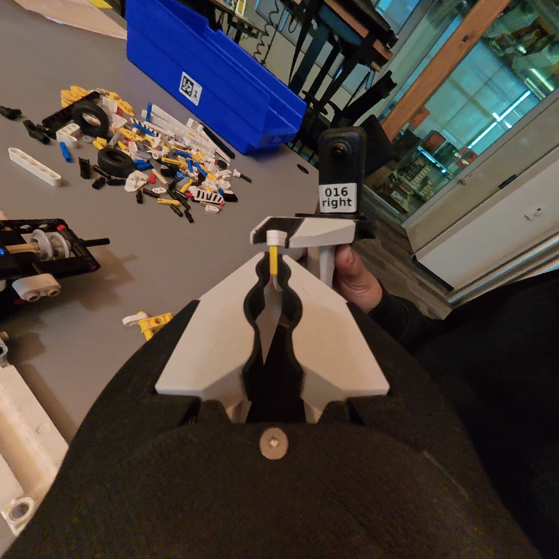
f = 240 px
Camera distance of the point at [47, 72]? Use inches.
Roughly 11.1in
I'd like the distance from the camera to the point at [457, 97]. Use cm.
Roughly 404.6cm
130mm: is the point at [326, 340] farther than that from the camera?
No
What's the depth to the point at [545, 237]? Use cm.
Roughly 234.9cm
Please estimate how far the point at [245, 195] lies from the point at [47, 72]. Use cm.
Roughly 26.6cm
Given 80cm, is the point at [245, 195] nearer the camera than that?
Yes
